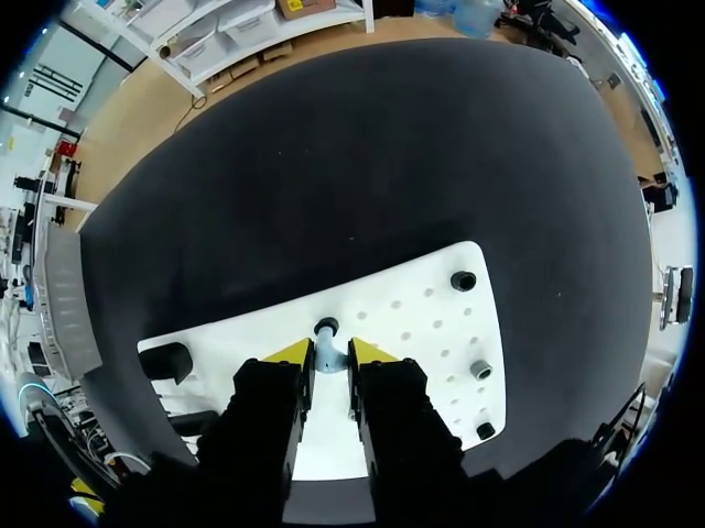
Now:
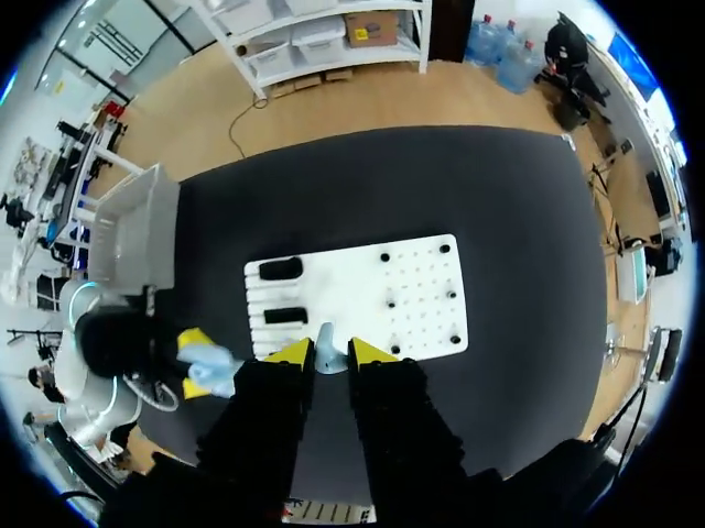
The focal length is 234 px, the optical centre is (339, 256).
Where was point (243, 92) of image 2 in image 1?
[181, 96]
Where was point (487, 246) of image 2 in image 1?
[536, 250]
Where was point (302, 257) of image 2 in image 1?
[192, 335]
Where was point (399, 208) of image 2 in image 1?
[345, 203]
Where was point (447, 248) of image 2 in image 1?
[469, 278]
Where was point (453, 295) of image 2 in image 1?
[486, 372]
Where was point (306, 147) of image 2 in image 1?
[180, 136]
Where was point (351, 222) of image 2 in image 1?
[253, 255]
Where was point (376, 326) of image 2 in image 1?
[341, 436]
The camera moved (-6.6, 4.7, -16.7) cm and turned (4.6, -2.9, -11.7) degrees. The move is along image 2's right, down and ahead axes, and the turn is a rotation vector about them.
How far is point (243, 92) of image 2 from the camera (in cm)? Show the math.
Same point in image 1: (181, 96)
Lens distortion: too large to triangulate
Estimated depth: about 138.7 cm
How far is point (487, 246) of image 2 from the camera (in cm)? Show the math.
Same point in image 1: (536, 250)
Lens distortion: too large to triangulate
Estimated depth: about 27.7 cm
